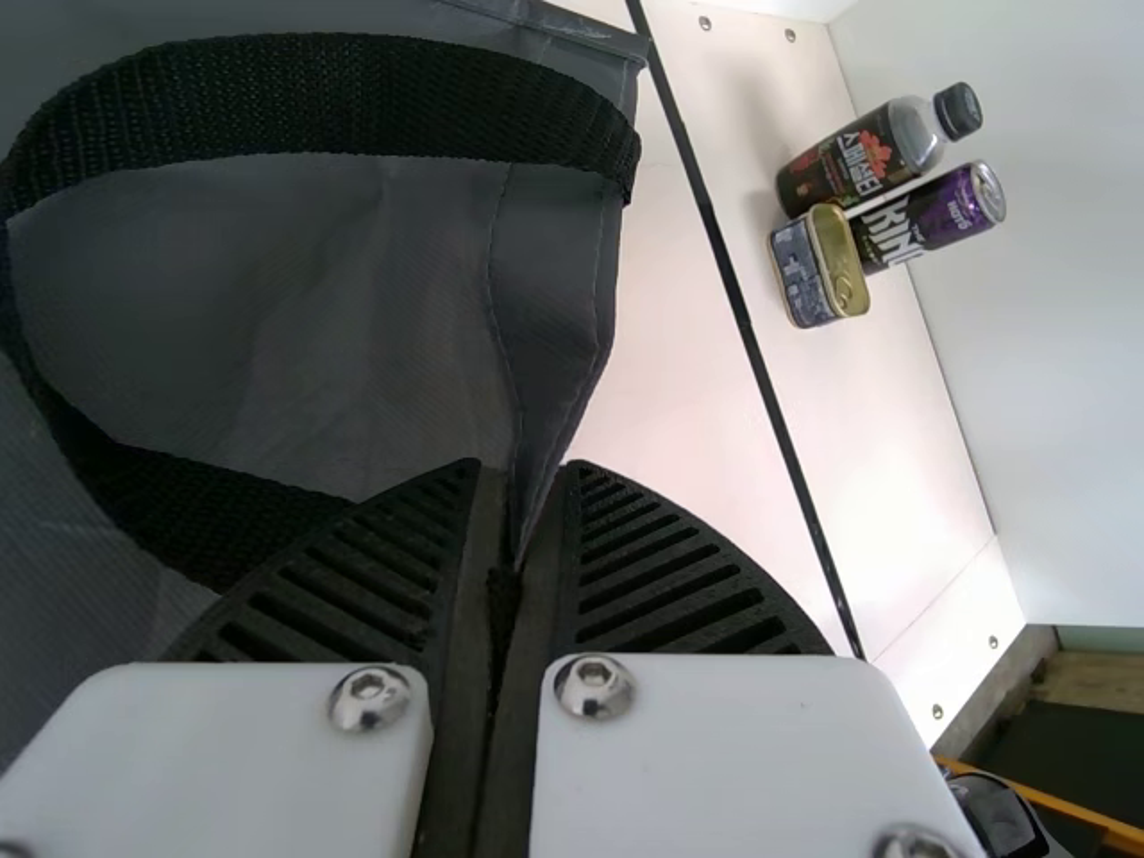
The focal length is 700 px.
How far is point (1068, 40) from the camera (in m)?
0.620
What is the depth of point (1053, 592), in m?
0.751
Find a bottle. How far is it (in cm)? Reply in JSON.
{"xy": [896, 143], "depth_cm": 54.0}
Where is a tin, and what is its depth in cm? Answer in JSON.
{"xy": [815, 260], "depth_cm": 58.2}
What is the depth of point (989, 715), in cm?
186.3
